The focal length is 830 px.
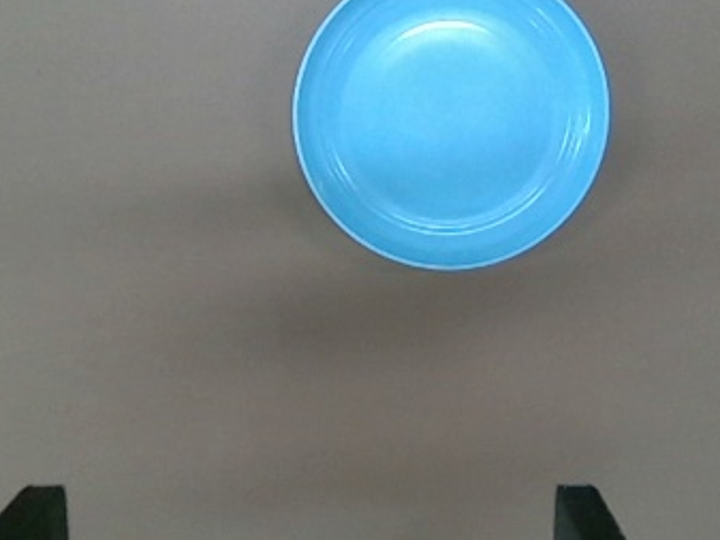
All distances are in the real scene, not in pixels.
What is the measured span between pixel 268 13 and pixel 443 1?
0.112 meters

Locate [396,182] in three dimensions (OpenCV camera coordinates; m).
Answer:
(0.024, -0.058, 0.541)

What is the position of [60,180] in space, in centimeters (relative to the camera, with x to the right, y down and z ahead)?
(-20.1, -6.1, 55.3)

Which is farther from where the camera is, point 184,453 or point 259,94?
point 184,453

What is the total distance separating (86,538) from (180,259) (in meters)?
0.234

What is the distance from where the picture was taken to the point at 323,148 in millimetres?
527

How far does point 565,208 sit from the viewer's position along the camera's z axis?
52.6 centimetres

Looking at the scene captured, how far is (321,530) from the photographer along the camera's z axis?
2.070ft

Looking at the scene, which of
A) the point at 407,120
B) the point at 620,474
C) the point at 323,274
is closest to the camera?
the point at 407,120

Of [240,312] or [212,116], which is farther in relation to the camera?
[240,312]

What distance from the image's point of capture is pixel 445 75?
1.704 ft

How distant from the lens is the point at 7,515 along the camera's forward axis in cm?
14.2

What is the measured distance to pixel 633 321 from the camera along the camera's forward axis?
1.887 feet

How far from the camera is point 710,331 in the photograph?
577 mm

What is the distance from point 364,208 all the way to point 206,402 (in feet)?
0.607

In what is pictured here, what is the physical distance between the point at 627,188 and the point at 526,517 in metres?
0.253

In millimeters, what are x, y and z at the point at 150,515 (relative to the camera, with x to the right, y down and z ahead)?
(-155, 180, 630)

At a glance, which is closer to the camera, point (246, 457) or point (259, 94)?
point (259, 94)

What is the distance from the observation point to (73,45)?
0.525m

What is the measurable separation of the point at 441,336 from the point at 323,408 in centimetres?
9.9

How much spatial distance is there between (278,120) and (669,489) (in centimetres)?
38.7

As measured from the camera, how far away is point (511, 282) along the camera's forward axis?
0.569 meters

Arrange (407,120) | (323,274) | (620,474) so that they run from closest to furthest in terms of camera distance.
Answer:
(407,120) < (323,274) < (620,474)
